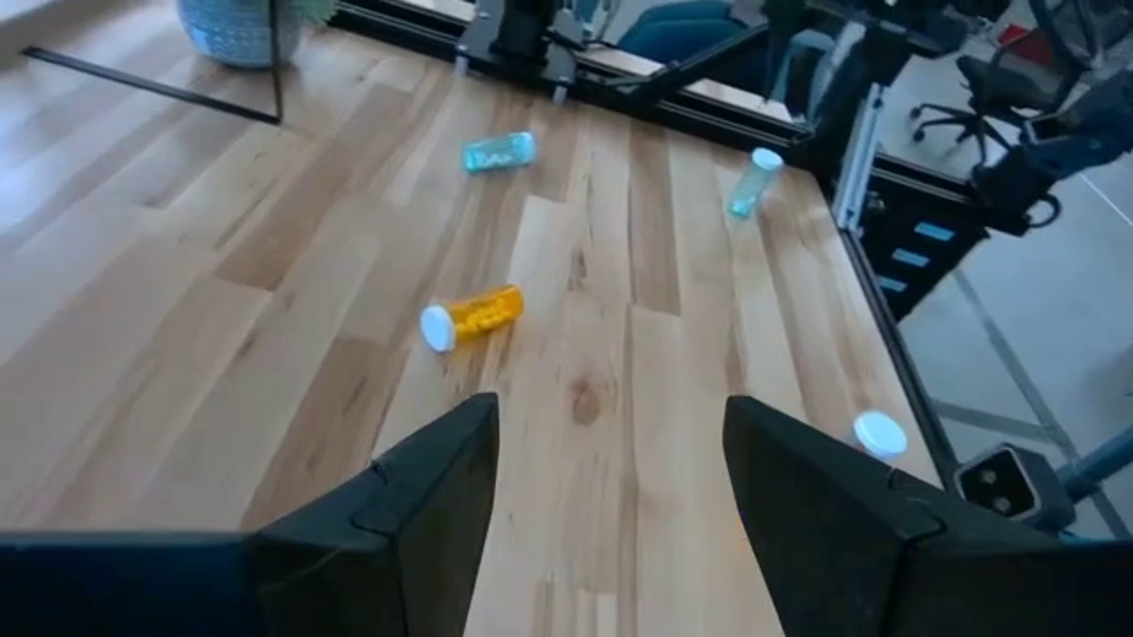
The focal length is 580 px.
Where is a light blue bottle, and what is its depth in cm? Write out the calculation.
Location: (508, 151)
Endpoints: (465, 158), (535, 146)
Size in pixels = √((535 − 465)² + (158 − 146)²) = 71 px
Real size ≈ 6.4 cm
Distance = focal length × real size ÷ size in pixels = 580 × 6.4 ÷ 71 = 52.3 cm
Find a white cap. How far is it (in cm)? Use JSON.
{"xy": [878, 432], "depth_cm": 31.4}
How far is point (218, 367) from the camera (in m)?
0.302
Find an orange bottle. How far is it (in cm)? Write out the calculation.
Location: (462, 319)
Endpoints: (423, 332), (522, 306)
Size in pixels = √((522 − 423)² + (332 − 306)²) = 102 px
Real size ≈ 6.6 cm
Distance = focal length × real size ÷ size in pixels = 580 × 6.6 ÷ 102 = 37.5 cm
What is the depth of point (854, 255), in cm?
56.6
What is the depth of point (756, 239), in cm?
53.7
